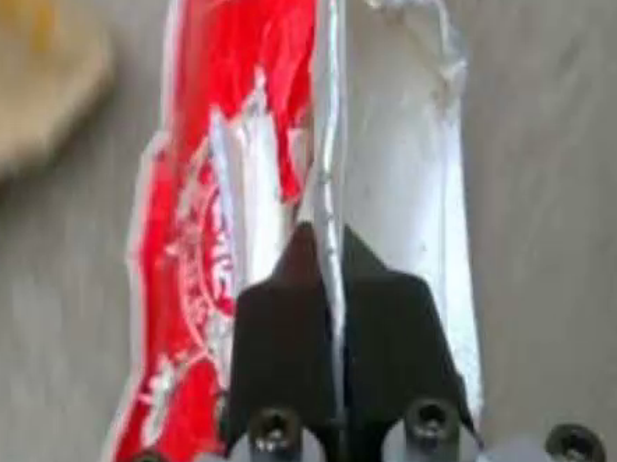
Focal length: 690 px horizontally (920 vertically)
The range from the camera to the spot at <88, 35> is 22 cm.
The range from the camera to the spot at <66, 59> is 21 cm.
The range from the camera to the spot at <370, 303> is 11 cm.
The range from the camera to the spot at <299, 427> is 9 cm.
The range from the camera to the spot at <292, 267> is 12 cm.
